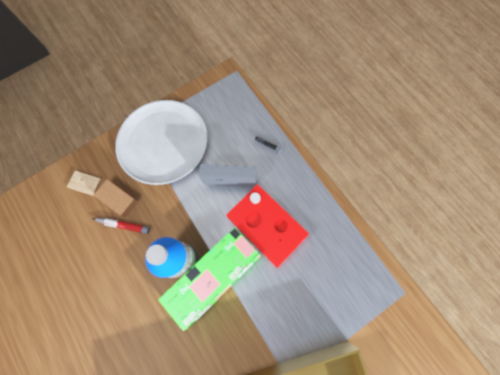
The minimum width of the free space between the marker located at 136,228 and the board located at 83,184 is 49 mm.
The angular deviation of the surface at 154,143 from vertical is 90°.
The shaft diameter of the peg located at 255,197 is 20 mm.
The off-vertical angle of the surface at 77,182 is 89°.
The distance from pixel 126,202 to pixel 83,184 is 114 mm.
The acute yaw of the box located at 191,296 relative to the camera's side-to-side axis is 43°.
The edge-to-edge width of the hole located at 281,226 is 26 mm.
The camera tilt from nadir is 15°.
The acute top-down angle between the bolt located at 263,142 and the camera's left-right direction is 29°.
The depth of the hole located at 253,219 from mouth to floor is 7 mm.
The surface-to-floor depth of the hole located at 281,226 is 9 mm.
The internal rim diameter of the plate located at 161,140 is 194 mm.
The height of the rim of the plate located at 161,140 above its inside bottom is 11 mm.
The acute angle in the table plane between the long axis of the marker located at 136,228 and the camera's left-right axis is 13°.
